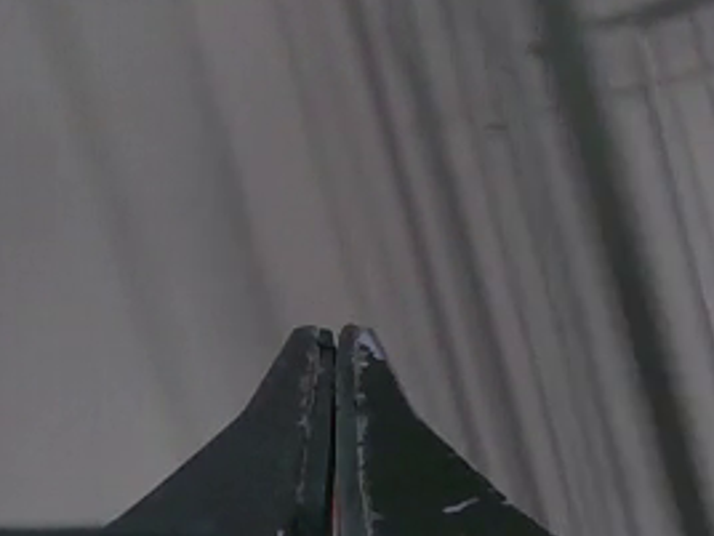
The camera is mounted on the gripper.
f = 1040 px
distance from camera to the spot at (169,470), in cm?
21.6 cm.
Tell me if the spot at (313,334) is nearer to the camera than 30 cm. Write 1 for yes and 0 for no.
1
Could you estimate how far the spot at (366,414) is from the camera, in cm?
10.9 cm.
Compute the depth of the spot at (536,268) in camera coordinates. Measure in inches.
9.3 in.
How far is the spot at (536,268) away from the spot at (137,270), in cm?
8.9 cm.
